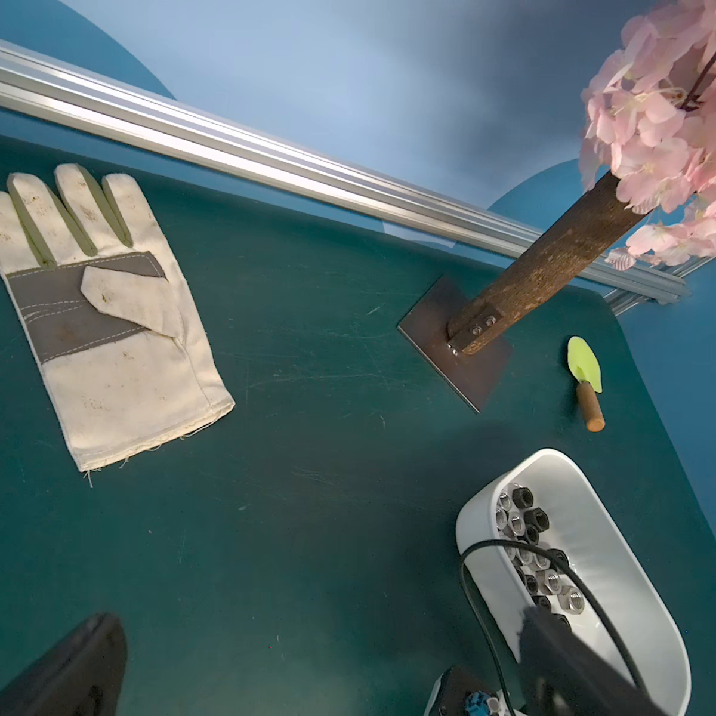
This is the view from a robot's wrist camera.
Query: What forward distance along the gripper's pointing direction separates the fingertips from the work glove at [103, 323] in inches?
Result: 9.8
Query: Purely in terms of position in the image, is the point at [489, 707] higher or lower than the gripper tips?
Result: lower
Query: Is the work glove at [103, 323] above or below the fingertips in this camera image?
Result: above
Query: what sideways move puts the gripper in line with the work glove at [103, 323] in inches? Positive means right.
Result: -7.0
